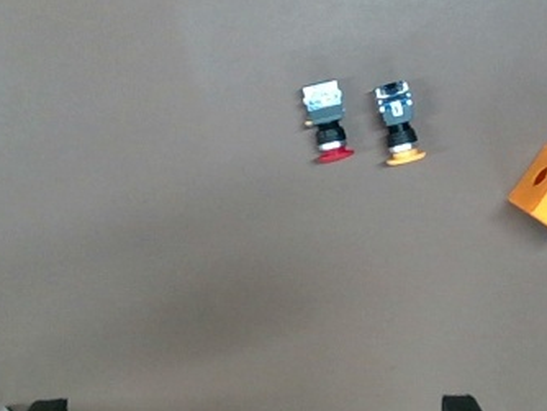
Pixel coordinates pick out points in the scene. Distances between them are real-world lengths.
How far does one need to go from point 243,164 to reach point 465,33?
0.257m

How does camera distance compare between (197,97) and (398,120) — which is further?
(197,97)

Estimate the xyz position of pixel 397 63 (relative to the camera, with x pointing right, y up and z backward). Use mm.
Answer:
(123, 142, -620)

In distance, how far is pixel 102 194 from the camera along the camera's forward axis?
661mm

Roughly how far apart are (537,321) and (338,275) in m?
0.221

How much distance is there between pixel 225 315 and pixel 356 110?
0.256 m

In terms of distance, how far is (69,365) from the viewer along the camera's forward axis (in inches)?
27.64

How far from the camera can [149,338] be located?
0.692 meters

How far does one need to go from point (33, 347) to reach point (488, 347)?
49.2 centimetres

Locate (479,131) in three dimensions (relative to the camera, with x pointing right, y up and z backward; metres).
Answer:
(0.208, 0.075, -0.630)

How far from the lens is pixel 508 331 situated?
2.216 feet

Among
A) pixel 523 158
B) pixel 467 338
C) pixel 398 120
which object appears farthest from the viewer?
pixel 467 338

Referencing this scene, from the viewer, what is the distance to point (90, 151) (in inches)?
25.68

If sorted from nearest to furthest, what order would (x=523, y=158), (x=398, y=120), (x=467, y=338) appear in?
(x=398, y=120), (x=523, y=158), (x=467, y=338)

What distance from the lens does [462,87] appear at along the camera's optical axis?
24.49 inches

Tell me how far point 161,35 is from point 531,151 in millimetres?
390

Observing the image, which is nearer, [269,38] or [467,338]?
[269,38]

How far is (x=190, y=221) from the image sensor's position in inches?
26.11

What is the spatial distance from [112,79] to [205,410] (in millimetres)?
369

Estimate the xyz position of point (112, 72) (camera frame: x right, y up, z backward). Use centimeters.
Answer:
(-16.1, 13.3, -63.4)

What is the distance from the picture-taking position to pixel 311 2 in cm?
61.1

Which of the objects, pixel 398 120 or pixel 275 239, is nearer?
pixel 398 120

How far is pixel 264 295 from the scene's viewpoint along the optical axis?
2.220 ft
